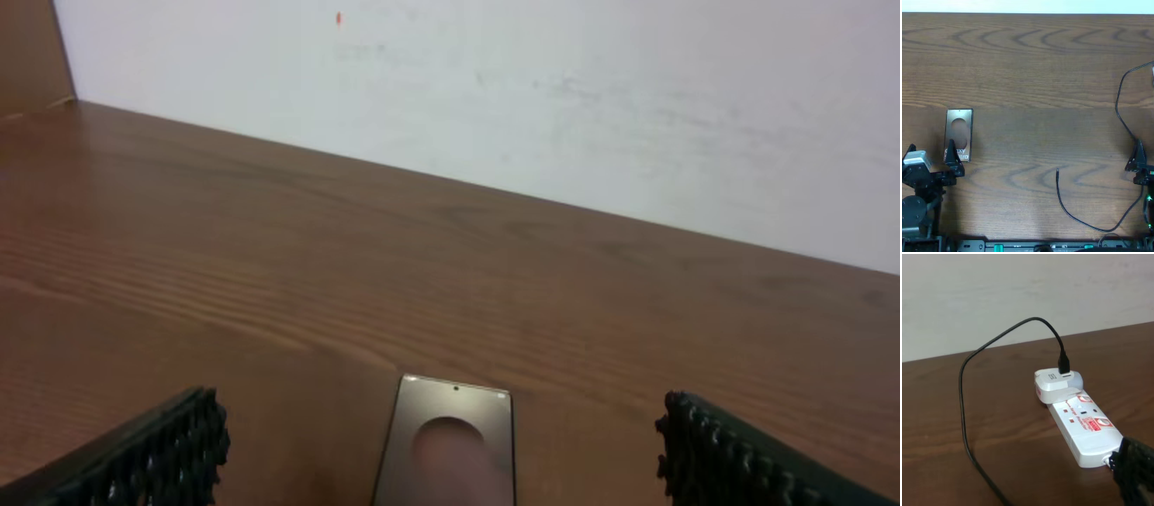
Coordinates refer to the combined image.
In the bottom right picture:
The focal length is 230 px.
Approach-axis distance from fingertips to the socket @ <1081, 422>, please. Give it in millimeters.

That'd be 181 millimeters.

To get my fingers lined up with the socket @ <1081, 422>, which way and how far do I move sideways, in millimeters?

110 millimeters right or so.

